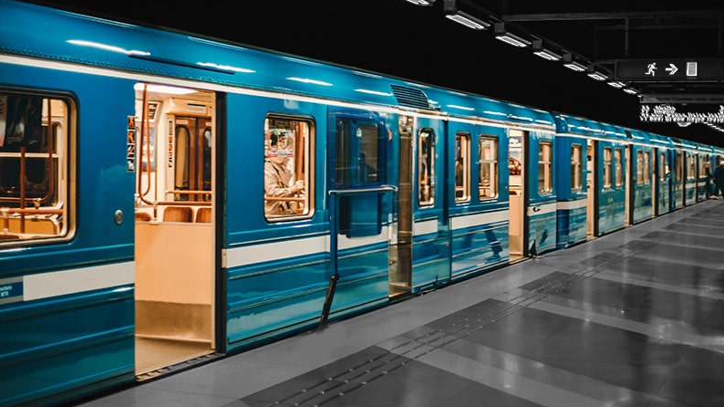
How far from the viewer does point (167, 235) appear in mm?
6852

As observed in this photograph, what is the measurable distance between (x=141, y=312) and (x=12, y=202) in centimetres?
240

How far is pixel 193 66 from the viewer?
5.94 m

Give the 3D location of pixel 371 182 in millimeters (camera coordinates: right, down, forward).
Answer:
(104, -223, 8361)

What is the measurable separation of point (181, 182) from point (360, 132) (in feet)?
6.32

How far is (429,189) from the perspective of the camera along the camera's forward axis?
976 cm

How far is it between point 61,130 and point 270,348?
275 cm

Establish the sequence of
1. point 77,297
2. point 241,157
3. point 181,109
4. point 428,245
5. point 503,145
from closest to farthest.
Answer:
point 77,297, point 241,157, point 181,109, point 428,245, point 503,145

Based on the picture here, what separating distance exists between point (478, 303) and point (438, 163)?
1862 millimetres

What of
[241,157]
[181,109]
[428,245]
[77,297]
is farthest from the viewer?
[428,245]

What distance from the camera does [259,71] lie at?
6.63 m

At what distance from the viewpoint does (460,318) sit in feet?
27.3

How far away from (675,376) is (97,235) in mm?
4566

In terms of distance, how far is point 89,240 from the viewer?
5050 mm

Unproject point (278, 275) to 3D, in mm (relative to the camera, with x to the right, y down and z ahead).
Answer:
(-745, 639, 6857)

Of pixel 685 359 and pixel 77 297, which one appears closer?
pixel 77 297

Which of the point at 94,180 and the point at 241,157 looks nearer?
the point at 94,180

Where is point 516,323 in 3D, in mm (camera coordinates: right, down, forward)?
(1646, 1277, 8196)

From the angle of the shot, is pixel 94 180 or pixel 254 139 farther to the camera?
pixel 254 139

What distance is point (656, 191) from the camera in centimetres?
2555

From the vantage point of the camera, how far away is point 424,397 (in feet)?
18.1

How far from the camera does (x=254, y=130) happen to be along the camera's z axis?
6.54 meters

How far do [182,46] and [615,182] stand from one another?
15494 millimetres
